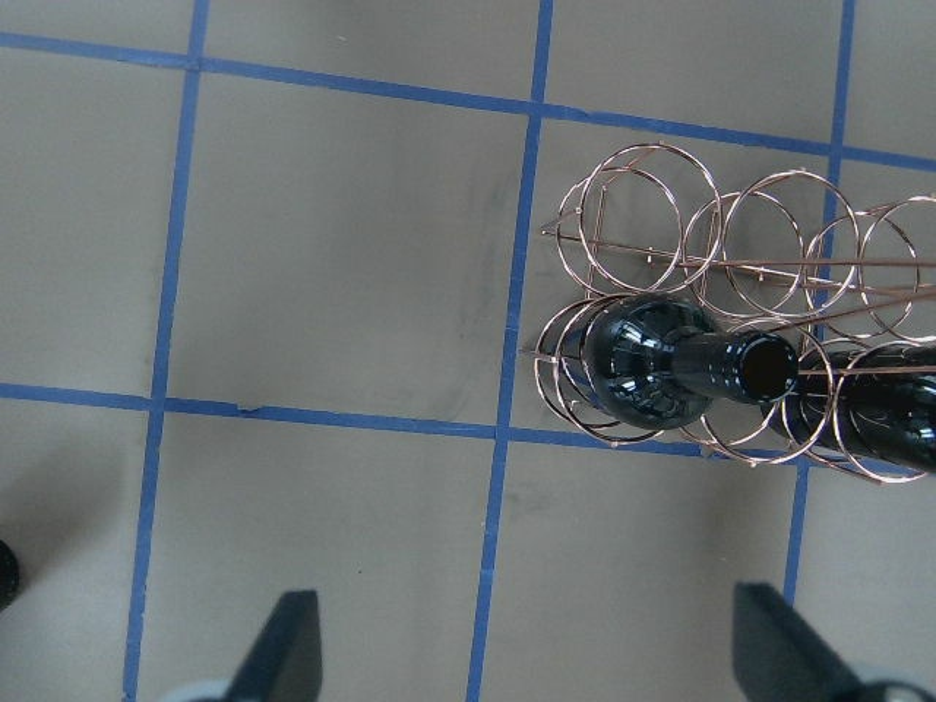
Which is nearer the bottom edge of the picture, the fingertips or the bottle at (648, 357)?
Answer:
the fingertips
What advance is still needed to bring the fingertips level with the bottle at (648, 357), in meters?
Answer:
0.173
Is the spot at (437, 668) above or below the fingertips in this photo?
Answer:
below
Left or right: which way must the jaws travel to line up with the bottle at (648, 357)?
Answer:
right
